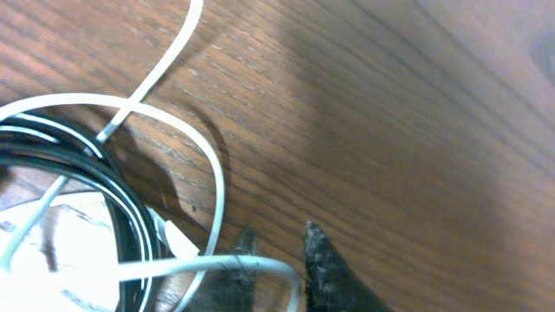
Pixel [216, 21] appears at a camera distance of 12.1 centimeters.
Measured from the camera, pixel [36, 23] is 10.5 centimeters away.
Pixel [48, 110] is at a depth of 10.4 centimeters.
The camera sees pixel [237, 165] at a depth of 11.9 centimeters.
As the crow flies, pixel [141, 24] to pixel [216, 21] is 3.0 centimeters.
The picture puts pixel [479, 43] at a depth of 15.8 centimeters.
